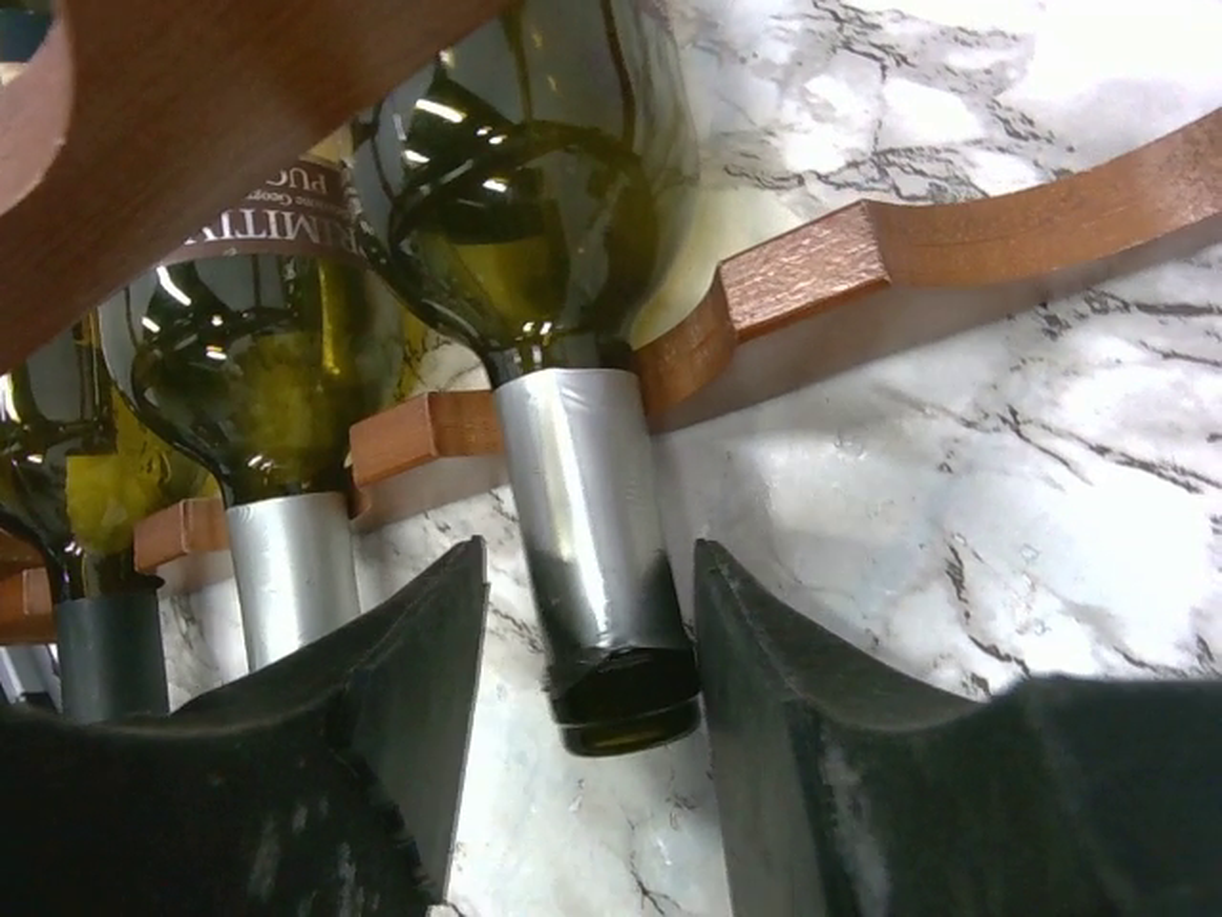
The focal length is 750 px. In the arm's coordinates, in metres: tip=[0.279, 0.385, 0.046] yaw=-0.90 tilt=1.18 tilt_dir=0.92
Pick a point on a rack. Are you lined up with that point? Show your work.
Rack: pixel (424, 436)
Going straight down, the gripper lands at: (587, 562)
Offset right in the picture: about -0.033 m
Offset up in the picture: about 0.028 m
Picture right, in the arm's axes = (cos(yaw), sin(yaw)) = (cos(-0.90), sin(-0.90)) = (0.622, -0.783)
Picture up, in the arm's axes = (-sin(yaw), cos(yaw)) = (0.783, 0.622)
Move = offset right * picture right + offset up * picture up = -0.033 * (0.622, -0.783) + 0.028 * (0.783, 0.622) = (0.001, 0.043) m
New position = tip + move = (0.279, 0.385) + (0.001, 0.043) = (0.280, 0.428) m
Distance to move = sqrt(0.001^2 + 0.043^2) = 0.043 m
Lined up (within 0.02 m)? 0.043 >= 0.02, so no
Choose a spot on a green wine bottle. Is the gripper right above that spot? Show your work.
Green wine bottle: pixel (554, 249)
Going straight down, the gripper lands at: (587, 562)
Offset right in the picture: about 0.009 m, ignoring height (the point only appears left of the landing spot because of the viewpoint)
Offset up in the picture: about 0.054 m
Picture right, in the arm's axes = (cos(yaw), sin(yaw)) = (cos(-0.90), sin(-0.90)) = (0.622, -0.783)
Picture up, in the arm's axes = (-sin(yaw), cos(yaw)) = (0.783, 0.622)
Move = offset right * picture right + offset up * picture up = 0.009 * (0.622, -0.783) + 0.054 * (0.783, 0.622) = (0.048, 0.027) m
New position = tip + move = (0.279, 0.385) + (0.048, 0.027) = (0.327, 0.412) m
Distance to move = sqrt(0.048^2 + 0.027^2) = 0.055 m
Lined up (within 0.02 m)? 0.055 >= 0.02, so no
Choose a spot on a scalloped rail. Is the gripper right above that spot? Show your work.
Scalloped rail: pixel (955, 230)
Going straight down, the gripper lands at: (587, 562)
Offset right in the picture: about 0.074 m
Offset up in the picture: about 0.050 m
Picture right, in the arm's axes = (cos(yaw), sin(yaw)) = (cos(-0.90), sin(-0.90)) = (0.622, -0.783)
Picture up, in the arm's axes = (-sin(yaw), cos(yaw)) = (0.783, 0.622)
Move = offset right * picture right + offset up * picture up = 0.074 * (0.622, -0.783) + 0.050 * (0.783, 0.622) = (0.085, -0.027) m
New position = tip + move = (0.279, 0.385) + (0.085, -0.027) = (0.364, 0.358) m
Distance to move = sqrt(0.085^2 + (-0.027)^2) = 0.089 m
Lined up (within 0.02 m)? 0.089 >= 0.02, so no
